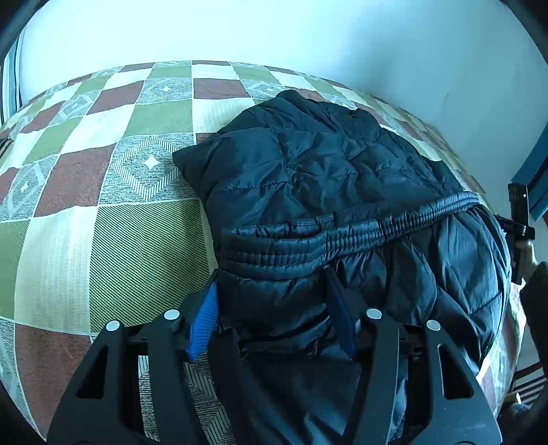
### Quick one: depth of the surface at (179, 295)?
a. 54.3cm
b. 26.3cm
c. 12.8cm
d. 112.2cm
c. 12.8cm

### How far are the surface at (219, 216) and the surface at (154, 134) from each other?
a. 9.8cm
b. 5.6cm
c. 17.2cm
c. 17.2cm

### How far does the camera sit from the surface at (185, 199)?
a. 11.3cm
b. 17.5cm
b. 17.5cm

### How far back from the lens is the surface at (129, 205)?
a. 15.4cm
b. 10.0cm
a. 15.4cm

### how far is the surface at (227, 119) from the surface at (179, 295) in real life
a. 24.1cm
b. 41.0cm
a. 24.1cm

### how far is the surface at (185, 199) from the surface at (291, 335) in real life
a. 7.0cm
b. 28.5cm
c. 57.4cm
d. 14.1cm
d. 14.1cm

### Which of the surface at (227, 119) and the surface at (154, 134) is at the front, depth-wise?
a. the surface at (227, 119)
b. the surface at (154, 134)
b. the surface at (154, 134)

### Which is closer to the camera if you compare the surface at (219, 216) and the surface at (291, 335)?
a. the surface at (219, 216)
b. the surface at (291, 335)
b. the surface at (291, 335)

